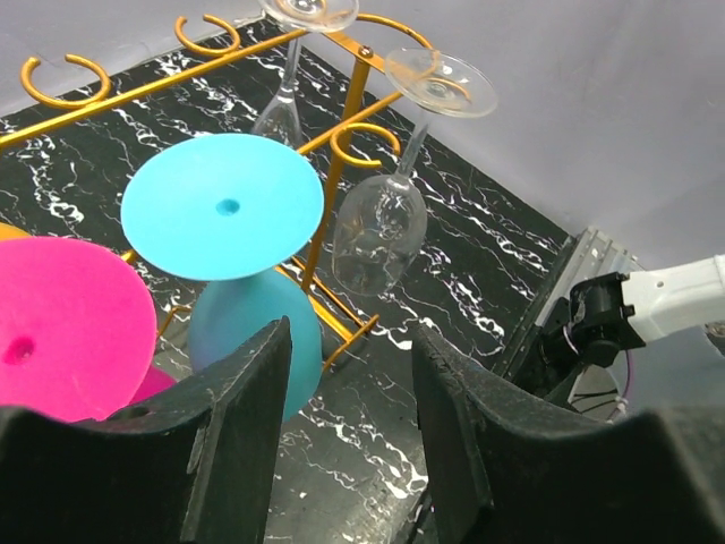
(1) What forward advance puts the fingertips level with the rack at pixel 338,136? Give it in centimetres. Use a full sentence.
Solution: Depth-wise, along the approach, the rack at pixel 338,136 lies in front of the fingers by 11.4 cm.
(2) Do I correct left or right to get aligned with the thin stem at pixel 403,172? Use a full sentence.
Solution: With respect to the fingers, the thin stem at pixel 403,172 is located on the right.
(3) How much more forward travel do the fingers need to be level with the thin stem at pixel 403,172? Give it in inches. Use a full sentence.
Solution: The approach-axis offset between the TCP and the thin stem at pixel 403,172 is 6.5 in.
